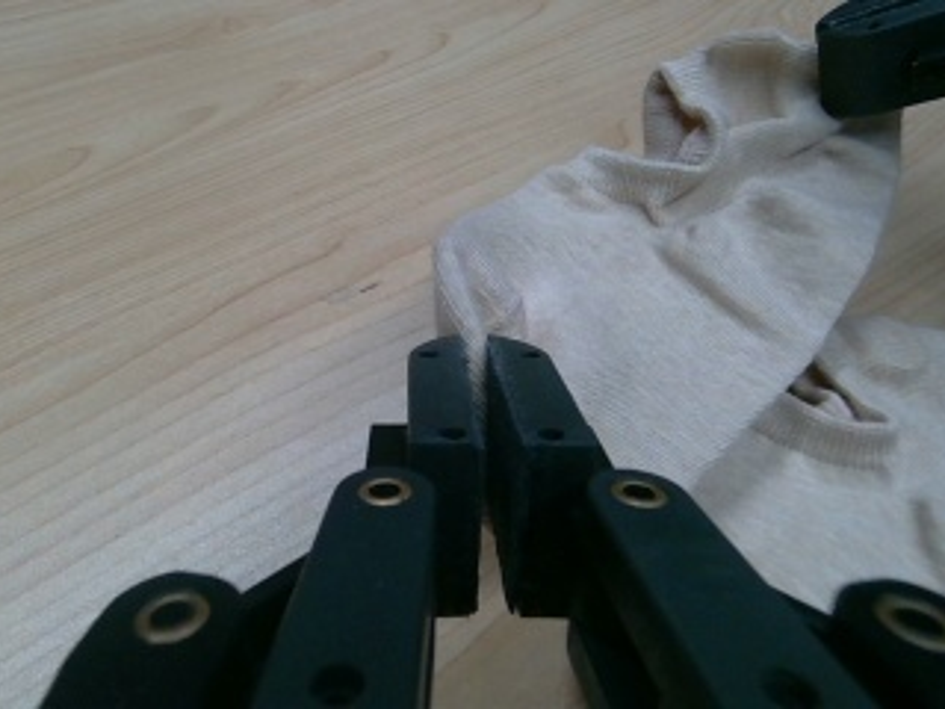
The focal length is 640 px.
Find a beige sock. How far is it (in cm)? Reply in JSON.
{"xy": [668, 264], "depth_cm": 16.7}
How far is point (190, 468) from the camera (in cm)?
15.8
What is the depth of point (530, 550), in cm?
7.9
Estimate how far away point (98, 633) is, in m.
0.055
